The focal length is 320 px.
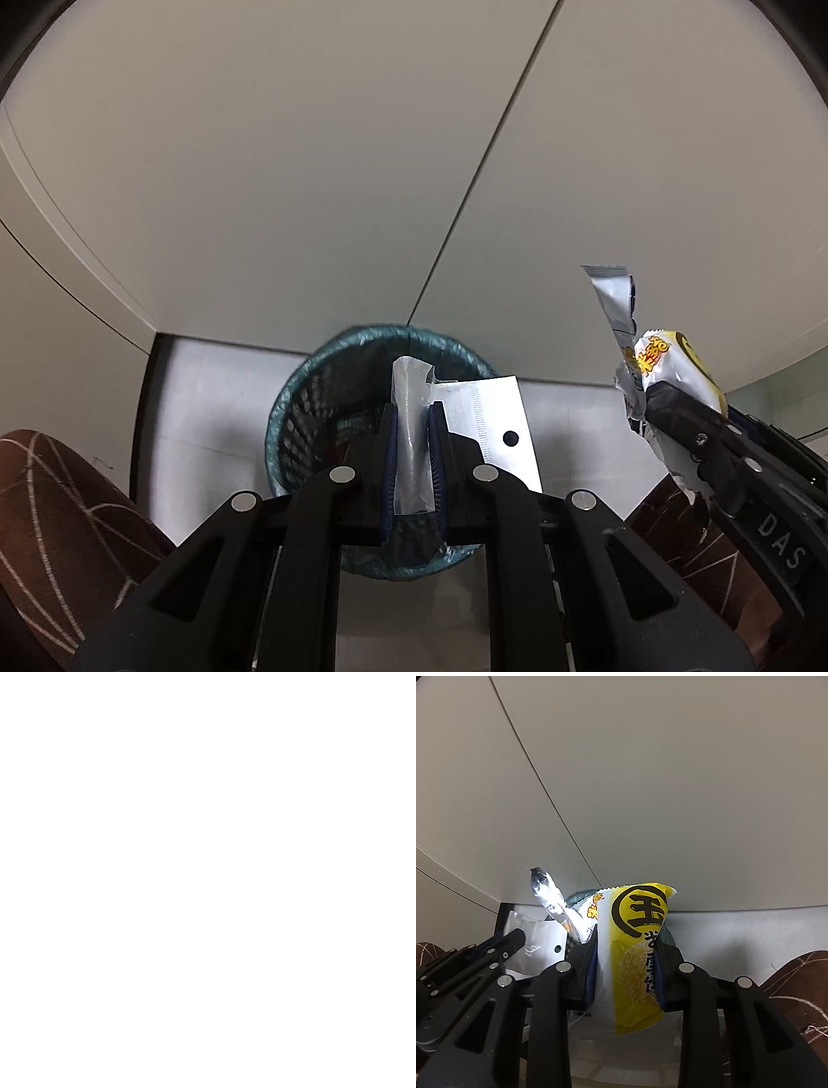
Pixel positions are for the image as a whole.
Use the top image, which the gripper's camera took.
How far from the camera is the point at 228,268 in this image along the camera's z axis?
0.263 m

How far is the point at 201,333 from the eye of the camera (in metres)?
0.432

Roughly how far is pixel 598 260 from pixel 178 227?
1.141 feet

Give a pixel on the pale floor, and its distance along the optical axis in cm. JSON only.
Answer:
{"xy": [207, 403], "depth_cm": 51.5}

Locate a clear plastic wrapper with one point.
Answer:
(412,439)

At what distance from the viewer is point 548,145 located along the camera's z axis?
0.136m

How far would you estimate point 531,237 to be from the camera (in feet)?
0.684

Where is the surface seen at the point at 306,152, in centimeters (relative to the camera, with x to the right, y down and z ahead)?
(-6.0, -10.7, 15.1)

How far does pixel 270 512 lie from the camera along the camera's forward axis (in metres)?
0.067

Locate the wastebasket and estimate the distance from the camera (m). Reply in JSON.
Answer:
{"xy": [311, 403], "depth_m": 0.379}

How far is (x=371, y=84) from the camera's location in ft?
0.372

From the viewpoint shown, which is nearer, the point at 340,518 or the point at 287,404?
the point at 340,518

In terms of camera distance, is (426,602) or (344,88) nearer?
(344,88)

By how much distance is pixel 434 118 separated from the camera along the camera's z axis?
13.1 centimetres

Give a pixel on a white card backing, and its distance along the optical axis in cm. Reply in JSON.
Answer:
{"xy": [493, 429], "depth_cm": 12.9}

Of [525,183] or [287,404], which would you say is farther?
[287,404]

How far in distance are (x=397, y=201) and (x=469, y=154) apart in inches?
2.27

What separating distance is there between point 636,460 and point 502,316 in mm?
635

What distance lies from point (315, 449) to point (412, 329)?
243 mm

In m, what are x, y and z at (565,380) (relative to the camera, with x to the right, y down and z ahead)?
(0.283, 0.073, 0.532)

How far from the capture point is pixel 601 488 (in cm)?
56.3
